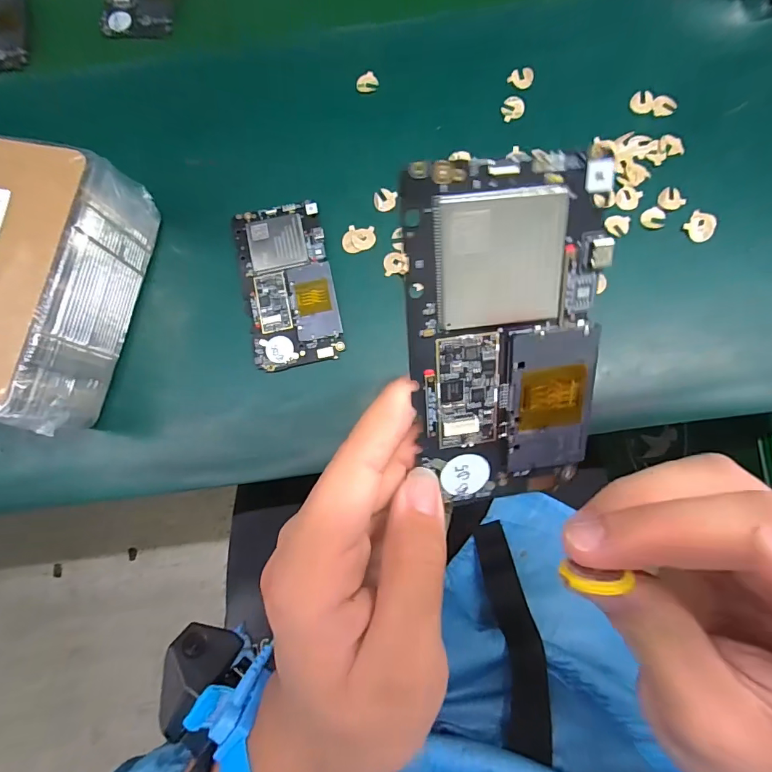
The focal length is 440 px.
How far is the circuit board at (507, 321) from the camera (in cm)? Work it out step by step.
Edge pixels: (509, 154), (532, 491)
Real size ≈ 11.8 cm
Size in the image = sqrt((532 - 509)^2 + (491 - 154)^2) = 338 px
Depth = focal length * real size / size in the image = 440 * 11.8 / 338 = 15.4 cm
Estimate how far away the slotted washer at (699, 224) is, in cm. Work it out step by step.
Edge pixels: (713, 214), (692, 242)
Real size ≈ 2.6 cm
Size in the image = sqrt((713 - 692)^2 + (242 - 214)^2) = 35 px
Depth = focal length * real size / size in the image = 440 * 2.6 / 35 = 32.7 cm
